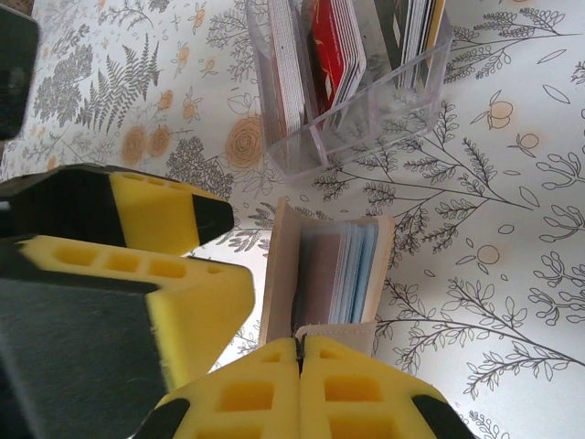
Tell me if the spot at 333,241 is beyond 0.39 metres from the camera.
no
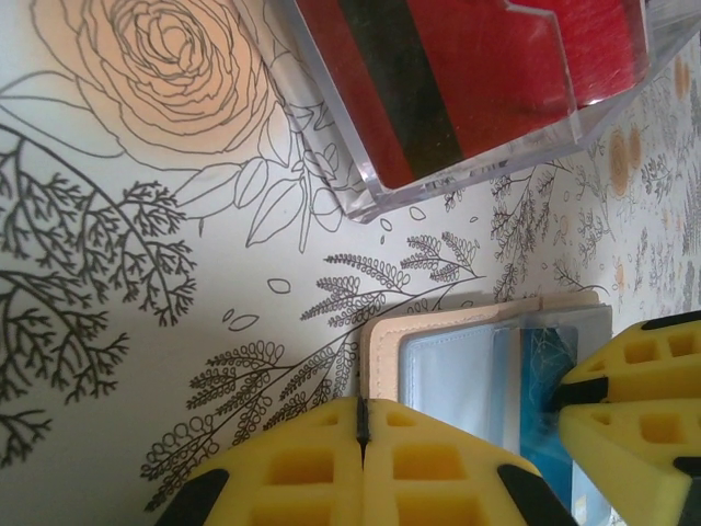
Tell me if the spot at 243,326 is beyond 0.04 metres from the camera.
yes
